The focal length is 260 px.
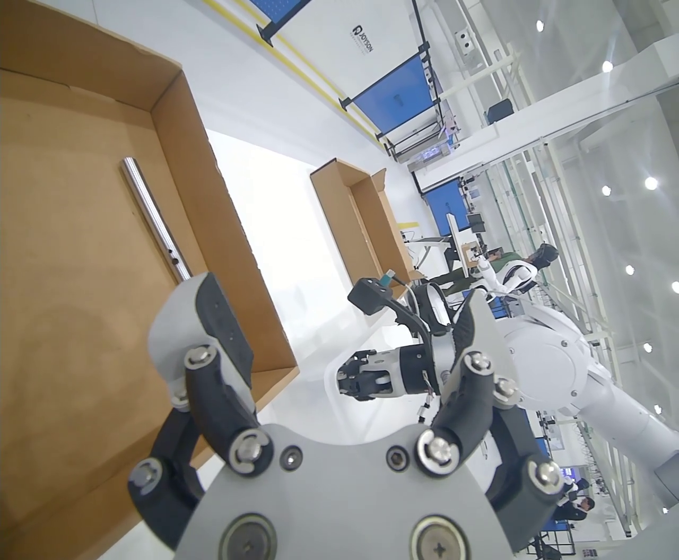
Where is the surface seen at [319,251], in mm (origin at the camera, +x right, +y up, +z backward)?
(-36, 57, -492)

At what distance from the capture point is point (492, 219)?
4878mm

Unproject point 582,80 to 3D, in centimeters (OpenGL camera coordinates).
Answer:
(353.9, 289.7, -322.2)

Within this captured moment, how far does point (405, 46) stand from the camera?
2.274 meters

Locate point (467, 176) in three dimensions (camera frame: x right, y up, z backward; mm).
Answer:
(2406, 1924, -4629)

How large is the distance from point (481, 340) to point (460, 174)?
5.053 meters

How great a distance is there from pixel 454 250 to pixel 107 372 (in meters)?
2.358

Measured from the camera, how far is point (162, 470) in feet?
0.217

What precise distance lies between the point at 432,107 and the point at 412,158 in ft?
2.859

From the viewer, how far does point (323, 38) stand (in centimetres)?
197.3

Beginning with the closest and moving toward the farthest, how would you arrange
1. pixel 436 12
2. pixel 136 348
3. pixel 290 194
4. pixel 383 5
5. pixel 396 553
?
pixel 396 553
pixel 136 348
pixel 290 194
pixel 383 5
pixel 436 12

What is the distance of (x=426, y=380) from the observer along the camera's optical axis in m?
0.264

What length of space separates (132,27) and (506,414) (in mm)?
1659

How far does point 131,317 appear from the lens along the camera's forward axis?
0.672 ft

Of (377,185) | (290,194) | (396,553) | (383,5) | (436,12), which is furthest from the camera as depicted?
(436,12)

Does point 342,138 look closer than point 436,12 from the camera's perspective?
Yes

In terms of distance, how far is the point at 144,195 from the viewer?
222mm

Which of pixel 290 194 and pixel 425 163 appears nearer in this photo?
pixel 290 194

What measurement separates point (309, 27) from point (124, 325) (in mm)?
2569

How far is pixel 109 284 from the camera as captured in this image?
198mm

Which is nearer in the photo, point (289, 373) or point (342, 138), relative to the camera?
point (289, 373)

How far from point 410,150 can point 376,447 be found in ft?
15.085

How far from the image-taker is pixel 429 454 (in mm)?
57
